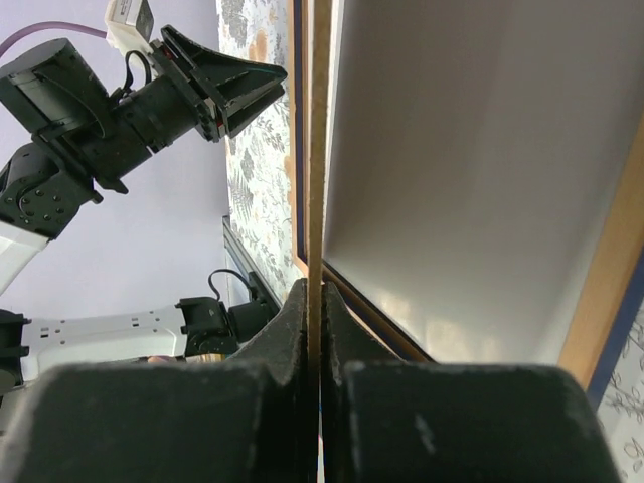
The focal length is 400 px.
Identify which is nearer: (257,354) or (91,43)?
(257,354)

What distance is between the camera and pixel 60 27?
2.007 ft

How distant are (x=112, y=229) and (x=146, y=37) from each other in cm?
52.5

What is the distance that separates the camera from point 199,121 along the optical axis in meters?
0.39

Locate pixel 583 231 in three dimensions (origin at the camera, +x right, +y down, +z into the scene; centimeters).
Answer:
(12.2, -0.5, 18.2)

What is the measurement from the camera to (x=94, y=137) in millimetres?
357

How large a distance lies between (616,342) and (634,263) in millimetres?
39

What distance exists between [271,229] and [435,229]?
0.36m

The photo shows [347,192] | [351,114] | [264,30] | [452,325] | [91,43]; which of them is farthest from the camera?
[91,43]

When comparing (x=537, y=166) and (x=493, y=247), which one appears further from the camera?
(x=493, y=247)

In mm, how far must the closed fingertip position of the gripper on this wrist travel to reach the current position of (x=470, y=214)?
136

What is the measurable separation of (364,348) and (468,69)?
0.653ft

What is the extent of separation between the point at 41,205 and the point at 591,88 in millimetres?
420

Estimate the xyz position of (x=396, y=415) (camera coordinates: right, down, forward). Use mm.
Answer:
(6, 14, 31)

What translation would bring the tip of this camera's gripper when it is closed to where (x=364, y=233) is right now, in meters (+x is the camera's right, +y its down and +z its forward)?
(0.042, -0.026, 0.207)

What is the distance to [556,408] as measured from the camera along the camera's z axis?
0.03 metres

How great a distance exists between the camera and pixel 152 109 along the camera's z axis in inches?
14.56

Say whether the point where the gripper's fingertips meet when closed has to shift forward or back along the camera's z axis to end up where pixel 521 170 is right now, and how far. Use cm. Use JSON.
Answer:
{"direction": "forward", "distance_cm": 5.5}

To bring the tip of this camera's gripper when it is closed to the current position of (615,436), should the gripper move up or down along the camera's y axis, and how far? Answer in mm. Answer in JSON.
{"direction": "down", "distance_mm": 74}

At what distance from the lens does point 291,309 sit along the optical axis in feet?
0.37

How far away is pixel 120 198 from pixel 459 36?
2.392 feet

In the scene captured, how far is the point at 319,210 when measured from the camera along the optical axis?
9.0cm

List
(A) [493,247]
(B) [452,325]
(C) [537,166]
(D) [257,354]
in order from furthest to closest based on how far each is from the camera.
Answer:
(B) [452,325] > (A) [493,247] > (C) [537,166] > (D) [257,354]

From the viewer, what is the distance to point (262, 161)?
57.6 cm

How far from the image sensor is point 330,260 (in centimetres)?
43.1

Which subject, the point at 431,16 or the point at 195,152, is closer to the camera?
the point at 431,16

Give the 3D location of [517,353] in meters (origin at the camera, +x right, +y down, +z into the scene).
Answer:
(0.115, 0.064, 0.228)
